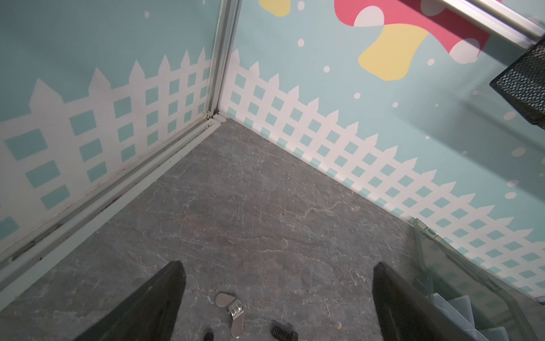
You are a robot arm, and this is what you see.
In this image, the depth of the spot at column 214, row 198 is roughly 36.9 centimetres.
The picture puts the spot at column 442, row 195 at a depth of 53.9 centimetres.
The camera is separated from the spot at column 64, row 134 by 25.3 centimetres.
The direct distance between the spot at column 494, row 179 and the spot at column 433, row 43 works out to 36.3 centimetres.
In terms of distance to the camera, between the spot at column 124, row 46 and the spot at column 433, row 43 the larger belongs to the spot at column 433, row 43.
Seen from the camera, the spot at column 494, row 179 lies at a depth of 47.9 centimetres.
